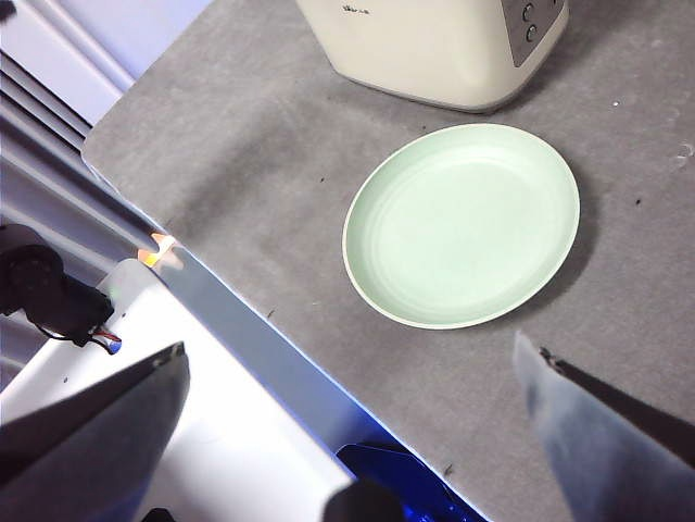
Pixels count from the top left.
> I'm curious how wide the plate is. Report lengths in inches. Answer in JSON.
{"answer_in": 7.7}
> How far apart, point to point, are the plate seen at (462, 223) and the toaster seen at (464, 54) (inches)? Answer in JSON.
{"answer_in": 5.5}
